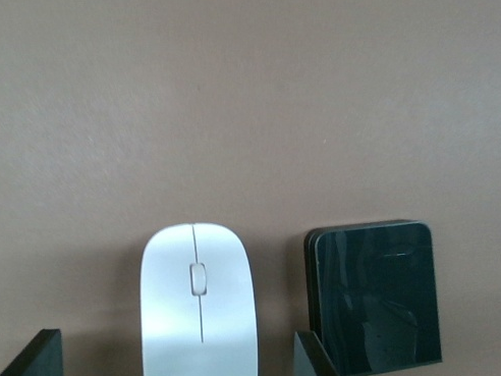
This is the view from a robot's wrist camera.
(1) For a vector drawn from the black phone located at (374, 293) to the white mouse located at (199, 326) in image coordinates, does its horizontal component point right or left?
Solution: left
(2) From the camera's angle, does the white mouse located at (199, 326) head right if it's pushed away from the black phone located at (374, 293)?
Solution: no
